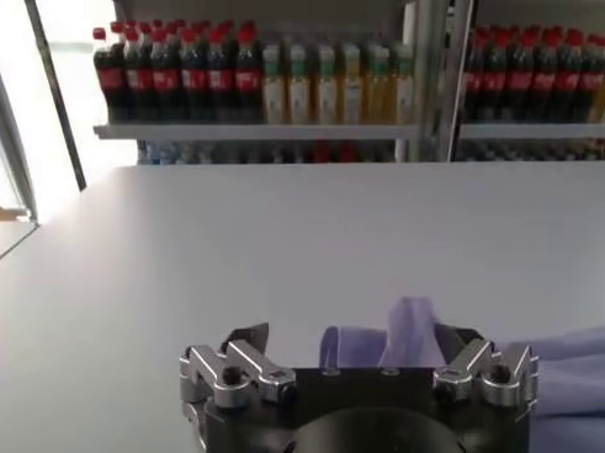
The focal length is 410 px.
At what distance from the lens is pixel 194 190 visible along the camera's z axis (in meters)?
0.568

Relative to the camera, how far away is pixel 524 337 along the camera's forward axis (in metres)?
0.304

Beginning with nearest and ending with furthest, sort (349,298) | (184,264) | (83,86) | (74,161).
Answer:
(349,298) → (184,264) → (74,161) → (83,86)

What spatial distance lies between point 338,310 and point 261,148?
43.32 inches

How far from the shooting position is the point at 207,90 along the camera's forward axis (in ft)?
3.655

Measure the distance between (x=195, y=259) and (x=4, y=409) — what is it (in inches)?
7.49

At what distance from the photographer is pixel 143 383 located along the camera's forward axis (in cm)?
28.2

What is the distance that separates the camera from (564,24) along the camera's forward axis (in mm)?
1354

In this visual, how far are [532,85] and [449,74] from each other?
31.9 centimetres

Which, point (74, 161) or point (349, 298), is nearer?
point (349, 298)

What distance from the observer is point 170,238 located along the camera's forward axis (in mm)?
455

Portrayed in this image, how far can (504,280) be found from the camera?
1.224 feet

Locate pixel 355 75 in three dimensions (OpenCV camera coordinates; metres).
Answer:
(0.145, -0.407, 1.097)

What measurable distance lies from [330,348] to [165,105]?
1.007 meters

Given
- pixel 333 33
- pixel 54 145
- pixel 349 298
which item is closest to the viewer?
pixel 349 298

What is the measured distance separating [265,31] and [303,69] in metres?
0.303

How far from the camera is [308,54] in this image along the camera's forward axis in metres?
1.109

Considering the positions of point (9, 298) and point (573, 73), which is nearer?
point (9, 298)

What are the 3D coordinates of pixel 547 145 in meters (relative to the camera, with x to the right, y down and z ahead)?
(0.878, -0.289, 1.399)

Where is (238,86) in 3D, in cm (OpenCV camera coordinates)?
(-17.0, -37.4, 110.7)

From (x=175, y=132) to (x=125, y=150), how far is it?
0.542 meters

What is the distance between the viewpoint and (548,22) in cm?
135.0

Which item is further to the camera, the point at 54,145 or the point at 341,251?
the point at 54,145
